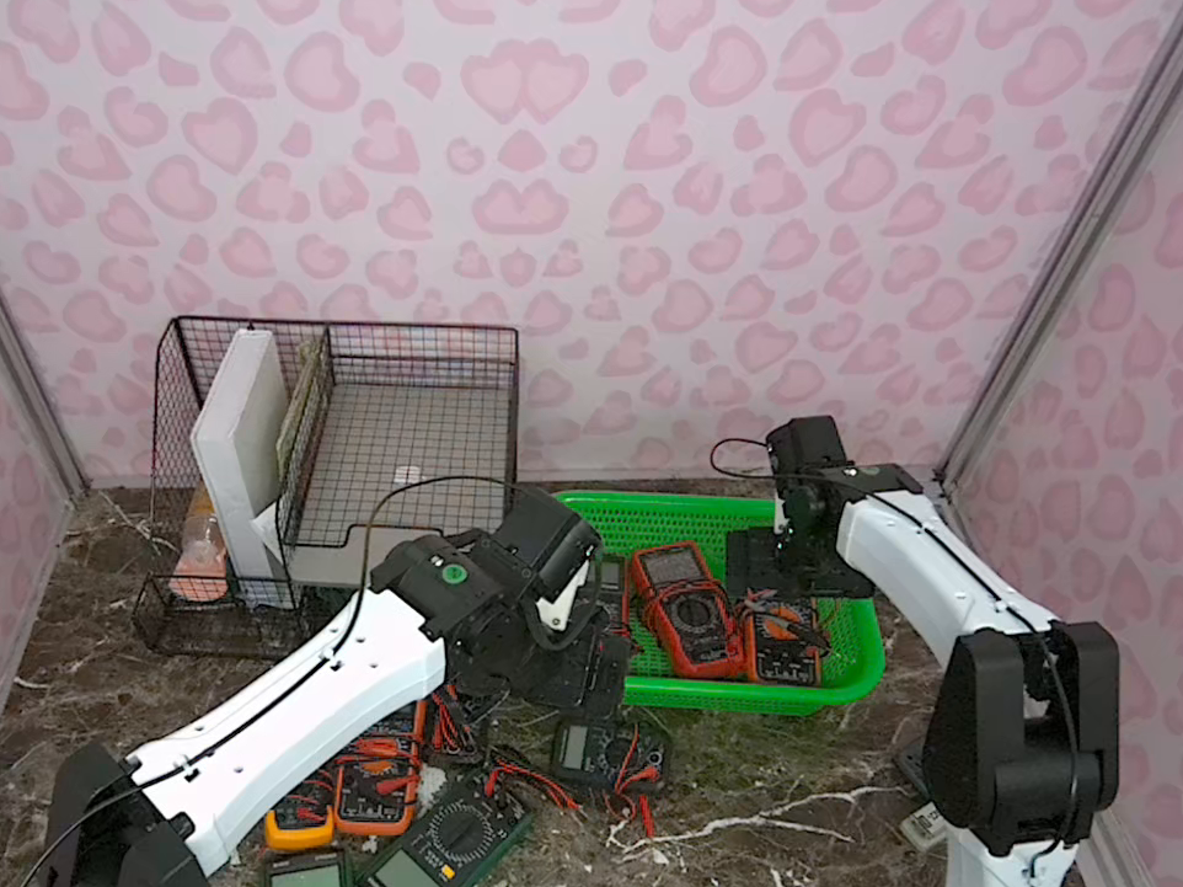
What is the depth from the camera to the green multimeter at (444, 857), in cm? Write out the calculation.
Physical size ~ 8.5 cm
Edge pixels: (408, 829), (480, 885)
Size in pixels = sqrt((480 - 408)**2 + (885 - 829)**2) = 91 px
Focal length ~ 920 px
Distance = focal length * physical size / size in pixels = 920 * 8.5 / 91 = 85.9 cm
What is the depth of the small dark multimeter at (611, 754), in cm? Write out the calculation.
Physical size ~ 12.3 cm
Edge pixels: (550, 744), (672, 764)
Size in pixels = sqrt((672 - 550)**2 + (764 - 744)**2) = 124 px
Distance = focal length * physical size / size in pixels = 920 * 12.3 / 124 = 91.3 cm
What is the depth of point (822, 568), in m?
0.843
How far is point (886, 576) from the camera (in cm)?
67.9
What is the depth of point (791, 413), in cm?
120.4
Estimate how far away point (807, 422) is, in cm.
82.2
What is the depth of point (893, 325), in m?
1.097
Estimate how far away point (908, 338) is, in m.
1.112
